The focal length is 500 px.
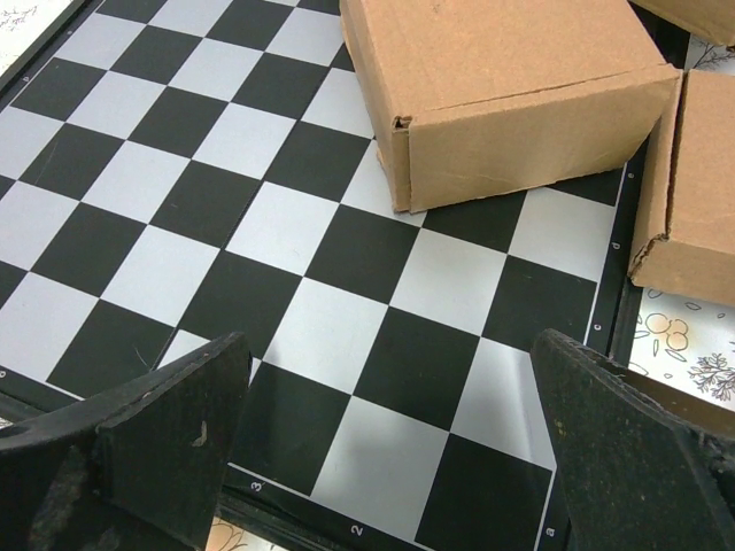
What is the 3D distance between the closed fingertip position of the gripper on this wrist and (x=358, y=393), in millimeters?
33

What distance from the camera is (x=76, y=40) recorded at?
0.269 m

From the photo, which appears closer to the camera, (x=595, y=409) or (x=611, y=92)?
(x=595, y=409)

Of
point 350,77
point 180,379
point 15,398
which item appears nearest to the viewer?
point 180,379

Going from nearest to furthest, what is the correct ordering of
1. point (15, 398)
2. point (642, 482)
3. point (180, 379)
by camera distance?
point (642, 482) < point (180, 379) < point (15, 398)

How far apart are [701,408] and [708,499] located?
0.96 inches

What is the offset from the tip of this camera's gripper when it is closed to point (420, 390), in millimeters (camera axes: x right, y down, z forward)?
(12, 20, 22)

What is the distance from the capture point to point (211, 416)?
0.397ft

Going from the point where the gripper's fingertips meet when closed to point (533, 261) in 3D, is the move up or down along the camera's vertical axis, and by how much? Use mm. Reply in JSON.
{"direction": "up", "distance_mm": 26}

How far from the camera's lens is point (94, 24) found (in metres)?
0.274

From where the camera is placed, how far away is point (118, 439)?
82 millimetres

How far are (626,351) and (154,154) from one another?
0.212 meters

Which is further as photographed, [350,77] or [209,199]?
[350,77]

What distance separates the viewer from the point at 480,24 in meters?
0.174

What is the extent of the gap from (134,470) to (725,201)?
0.186m

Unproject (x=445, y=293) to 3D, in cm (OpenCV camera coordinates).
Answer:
(2.9, 0.7, 18.6)

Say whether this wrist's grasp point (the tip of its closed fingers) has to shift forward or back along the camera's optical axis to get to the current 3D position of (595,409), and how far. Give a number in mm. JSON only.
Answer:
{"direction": "back", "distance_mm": 48}

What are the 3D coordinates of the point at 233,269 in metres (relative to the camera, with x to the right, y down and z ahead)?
(-0.052, -0.002, 0.199)

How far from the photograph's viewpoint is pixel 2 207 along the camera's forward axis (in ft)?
0.734

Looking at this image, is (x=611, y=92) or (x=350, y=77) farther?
(x=350, y=77)

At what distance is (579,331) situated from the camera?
0.576 ft

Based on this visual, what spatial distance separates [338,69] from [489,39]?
9.3 centimetres

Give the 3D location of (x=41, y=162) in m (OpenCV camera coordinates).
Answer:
(-0.148, -0.052, 0.233)

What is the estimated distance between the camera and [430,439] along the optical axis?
0.164 meters

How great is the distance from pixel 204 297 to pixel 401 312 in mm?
76

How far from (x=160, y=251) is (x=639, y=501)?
186 mm

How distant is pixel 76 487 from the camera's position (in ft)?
0.234
